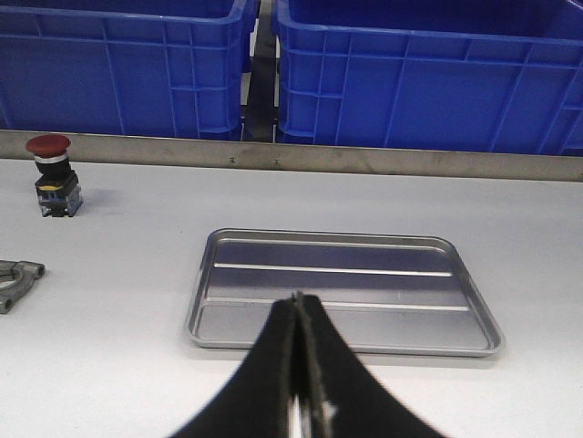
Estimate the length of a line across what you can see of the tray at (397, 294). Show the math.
Real size ≈ 23.5 cm
Edges: (195, 287), (481, 297)
Size in the image = √((481 − 195)² + (297 − 287)²) = 286 px
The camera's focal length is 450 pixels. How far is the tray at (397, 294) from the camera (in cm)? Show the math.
Distance = focal length × real size ÷ size in the image = 450 × 23.5 ÷ 286 = 37.0 cm
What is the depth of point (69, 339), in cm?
32.3
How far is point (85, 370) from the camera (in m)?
0.30
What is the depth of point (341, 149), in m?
0.57
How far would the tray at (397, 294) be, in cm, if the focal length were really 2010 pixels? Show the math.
Distance = focal length × real size ÷ size in the image = 2010 × 23.5 ÷ 286 = 165.2 cm
